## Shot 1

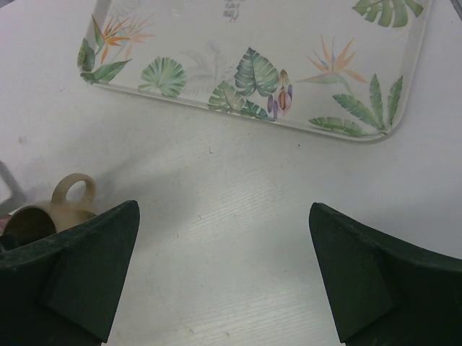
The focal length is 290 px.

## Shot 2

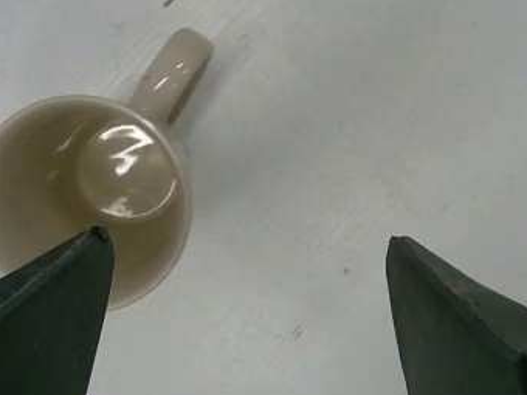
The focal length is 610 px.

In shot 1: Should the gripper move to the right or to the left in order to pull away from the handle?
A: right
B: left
A: right

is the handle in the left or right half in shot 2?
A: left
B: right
A: left

